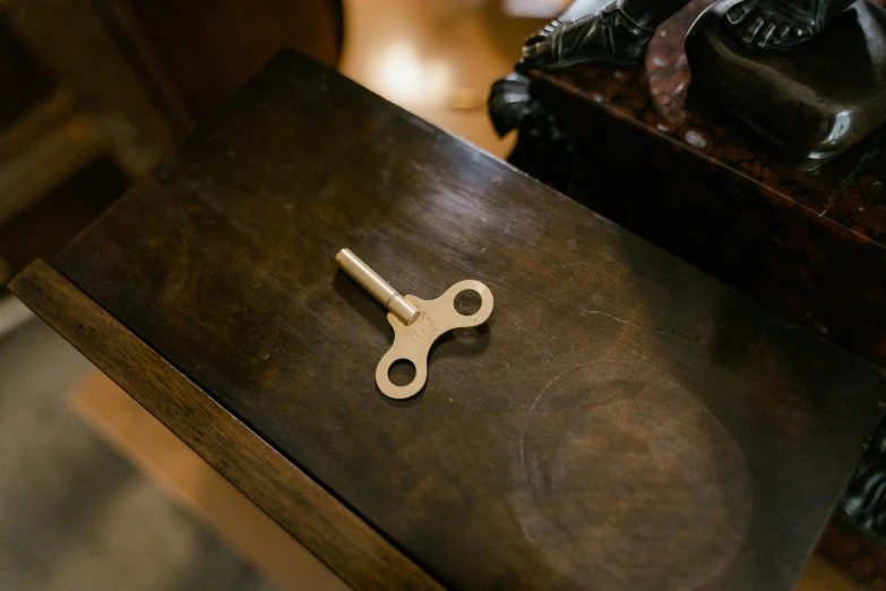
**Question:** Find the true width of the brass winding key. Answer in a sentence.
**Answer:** A grasp on the brass winding key requires a jaw opening of about 5.0 centimetres.

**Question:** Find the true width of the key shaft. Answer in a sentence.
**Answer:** A grasp on the key shaft requires a jaw opening of about 0.7 centimetres.

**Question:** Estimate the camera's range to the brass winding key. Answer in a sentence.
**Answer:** The depth at the brass winding key is 31.0 centimetres.

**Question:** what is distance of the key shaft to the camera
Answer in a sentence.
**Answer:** The key shaft has a depth from the camera of 31.2 centimetres.

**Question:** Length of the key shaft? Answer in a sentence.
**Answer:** Along its longest axis, the key shaft measures 3.7 centimetres.

